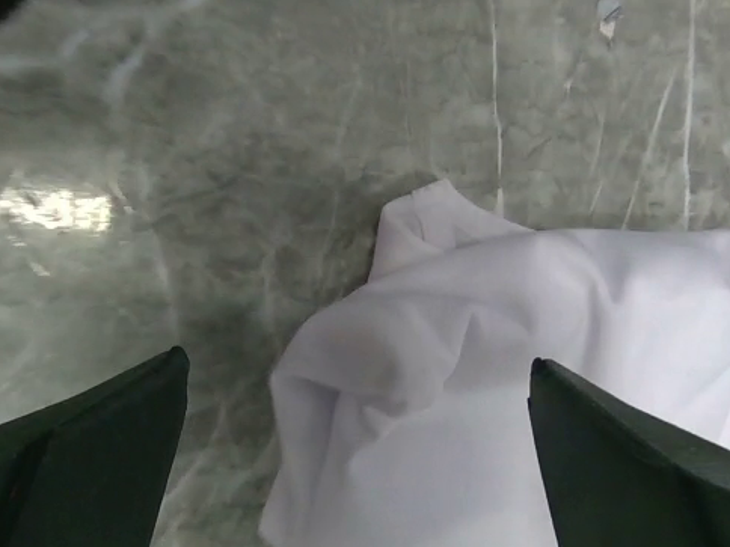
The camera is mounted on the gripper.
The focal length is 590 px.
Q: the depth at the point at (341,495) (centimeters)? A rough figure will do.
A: 18
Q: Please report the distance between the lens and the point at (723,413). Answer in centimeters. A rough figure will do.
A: 24
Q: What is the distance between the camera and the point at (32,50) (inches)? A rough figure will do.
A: 7
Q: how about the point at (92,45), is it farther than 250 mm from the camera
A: Nope
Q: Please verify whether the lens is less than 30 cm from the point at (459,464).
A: Yep
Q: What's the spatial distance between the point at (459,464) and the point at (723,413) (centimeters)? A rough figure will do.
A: 13
